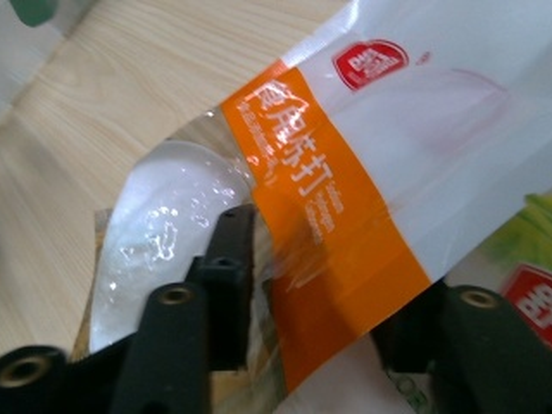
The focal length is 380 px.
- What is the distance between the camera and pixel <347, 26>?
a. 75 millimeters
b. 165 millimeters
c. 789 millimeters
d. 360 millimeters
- b
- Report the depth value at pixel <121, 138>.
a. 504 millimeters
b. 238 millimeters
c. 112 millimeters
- b
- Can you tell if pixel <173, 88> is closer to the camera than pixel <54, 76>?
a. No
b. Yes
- b
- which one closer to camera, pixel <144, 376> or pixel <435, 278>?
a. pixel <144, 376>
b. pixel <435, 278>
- a
